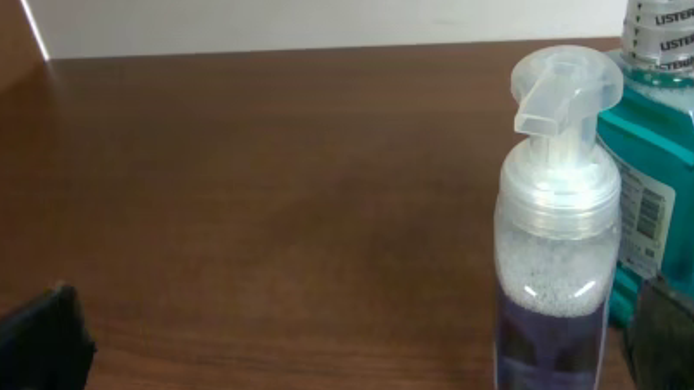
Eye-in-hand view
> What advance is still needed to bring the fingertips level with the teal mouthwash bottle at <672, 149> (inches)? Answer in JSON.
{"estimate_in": 5.1}
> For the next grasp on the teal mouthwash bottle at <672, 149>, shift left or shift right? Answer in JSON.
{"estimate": "right"}
